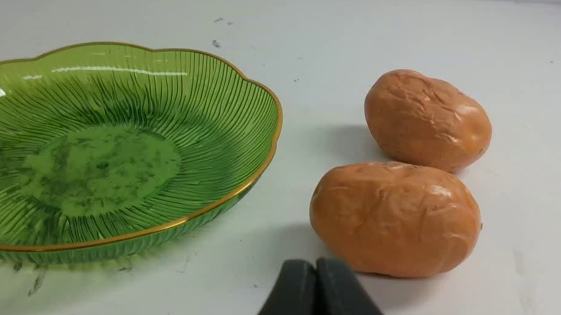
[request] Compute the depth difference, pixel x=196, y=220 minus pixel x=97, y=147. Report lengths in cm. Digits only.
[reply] -11.2
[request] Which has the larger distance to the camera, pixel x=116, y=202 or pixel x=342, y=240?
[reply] pixel x=116, y=202
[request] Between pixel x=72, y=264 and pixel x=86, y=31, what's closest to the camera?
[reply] pixel x=72, y=264
